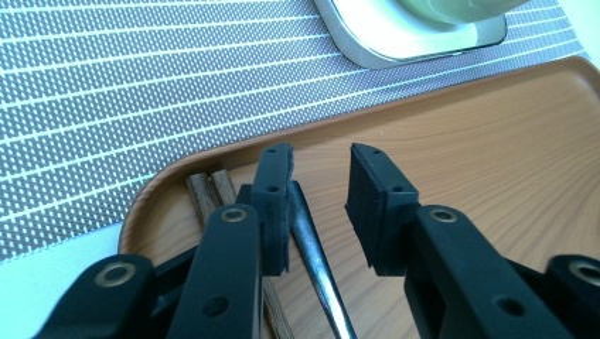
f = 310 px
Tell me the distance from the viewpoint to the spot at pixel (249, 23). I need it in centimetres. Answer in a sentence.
The spot at pixel (249, 23) is at a depth of 15.0 centimeters.
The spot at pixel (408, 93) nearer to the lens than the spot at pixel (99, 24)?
Nope
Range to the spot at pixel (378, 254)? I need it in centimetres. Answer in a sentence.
Seen from the camera, the spot at pixel (378, 254) lies at a depth of 7.9 centimeters.
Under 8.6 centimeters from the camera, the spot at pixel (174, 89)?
Nope
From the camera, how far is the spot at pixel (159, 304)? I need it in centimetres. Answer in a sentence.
As far as I can tell, the spot at pixel (159, 304) is 6.1 centimeters from the camera.
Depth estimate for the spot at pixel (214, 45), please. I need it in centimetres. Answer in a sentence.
The distance between the lens and the spot at pixel (214, 45) is 13.9 centimeters.
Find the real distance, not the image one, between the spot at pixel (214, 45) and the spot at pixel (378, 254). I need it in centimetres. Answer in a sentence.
The vector from the spot at pixel (214, 45) to the spot at pixel (378, 254) has a length of 11.5 centimeters.
